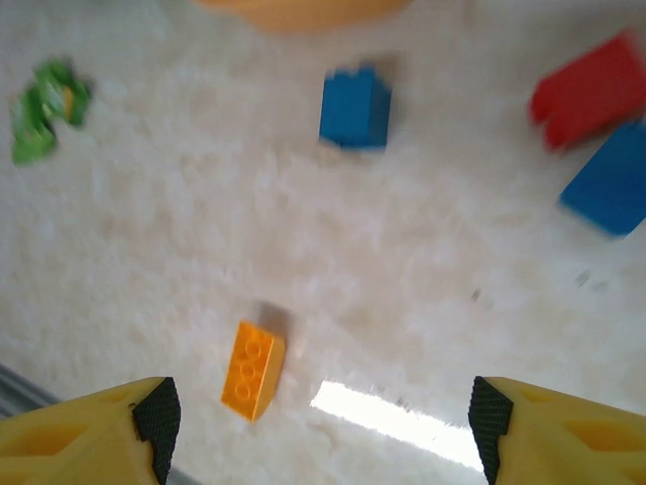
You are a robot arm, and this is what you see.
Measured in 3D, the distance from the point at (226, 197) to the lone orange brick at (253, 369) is 5.2 inches.
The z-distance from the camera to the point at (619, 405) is 7.6 inches.
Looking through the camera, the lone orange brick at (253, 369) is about 10.8 inches away.
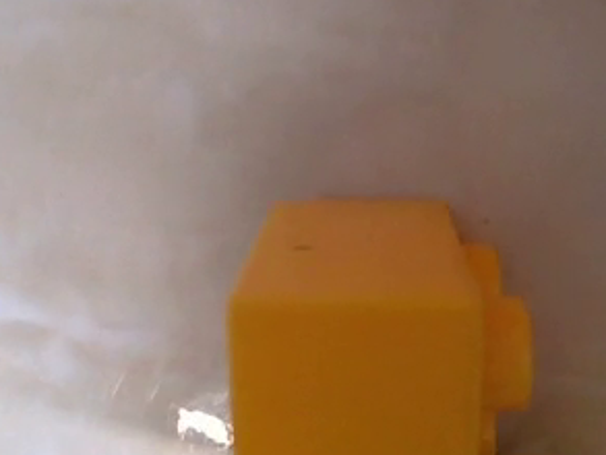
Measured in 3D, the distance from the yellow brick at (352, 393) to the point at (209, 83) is 1.7 inches.
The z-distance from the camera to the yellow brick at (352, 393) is 2.6 inches.
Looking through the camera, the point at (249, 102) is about 3.7 inches away.
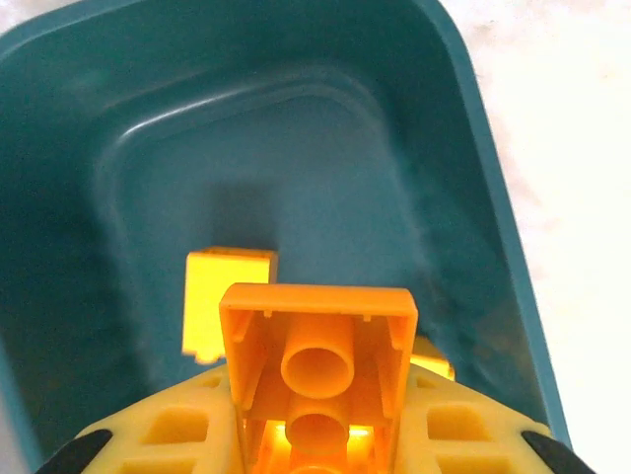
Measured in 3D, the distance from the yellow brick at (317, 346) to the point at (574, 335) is 6.8 inches.
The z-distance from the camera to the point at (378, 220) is 6.9 inches.
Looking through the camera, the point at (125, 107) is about 6.2 inches away.
